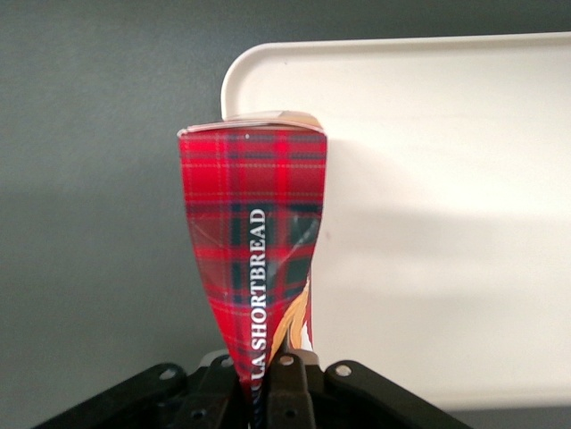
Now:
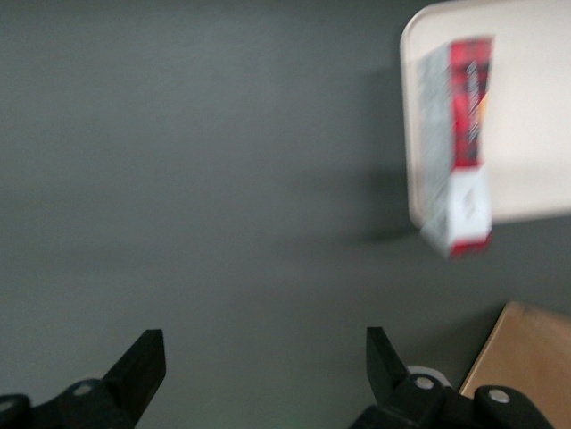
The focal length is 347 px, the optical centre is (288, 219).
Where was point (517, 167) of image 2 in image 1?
[418, 322]
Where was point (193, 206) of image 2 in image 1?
out of view
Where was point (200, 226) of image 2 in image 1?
out of view
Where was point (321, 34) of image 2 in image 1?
[91, 67]
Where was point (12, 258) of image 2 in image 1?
out of view
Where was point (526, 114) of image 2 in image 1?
[433, 239]
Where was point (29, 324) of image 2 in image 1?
out of view
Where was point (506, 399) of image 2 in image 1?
on the gripper
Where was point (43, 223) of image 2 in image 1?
out of view
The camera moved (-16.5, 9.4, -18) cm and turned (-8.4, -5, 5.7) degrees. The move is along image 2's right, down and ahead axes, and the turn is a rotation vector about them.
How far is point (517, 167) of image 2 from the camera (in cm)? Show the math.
In image 1: (418, 322)
Lens distortion: small
Corrected for the turn = (418, 322) rotated by (8.4, 5, -5.7) degrees = (457, 257)
Shift in y = 257 - 167 = 90 px
Pixels from centre = 257 - 219 = 38 px
Depth = (focal length * move down - pixels from centre * move ahead) / shift = (347 * 9.4 - 38 * (-18)) / 90 = (3261.8 - (-684)) / 90 = 3945.8 / 90 = 43.8 cm
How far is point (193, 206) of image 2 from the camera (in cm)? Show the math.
In image 1: out of view, so can't triangulate
Estimated depth ≈ 47.6 cm
